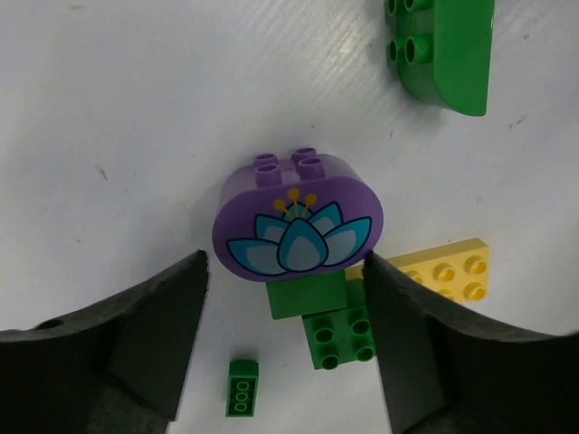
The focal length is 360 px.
**Question:** To stretch a string straight from the camera to one object, which needs the longer string, the purple lego at (298, 216) or the small green lego at (244, 371)?
**Answer:** The small green lego

**Question:** A point one quarter of the way from the small green lego at (244, 371) toward the yellow brick at (453, 268) lies on which side of the small green lego at (244, 371), left or right?
**Answer:** Right

**Question:** If x increases rightward in the image, is the image x of the yellow brick at (453, 268) minus the image x of the small green lego at (244, 371) negative or positive?
**Answer:** Positive

**Question:** After rotating the image 180 degrees, would the purple lego at (298, 216) be shown higher than the small green lego at (244, 371)?
**Answer:** No

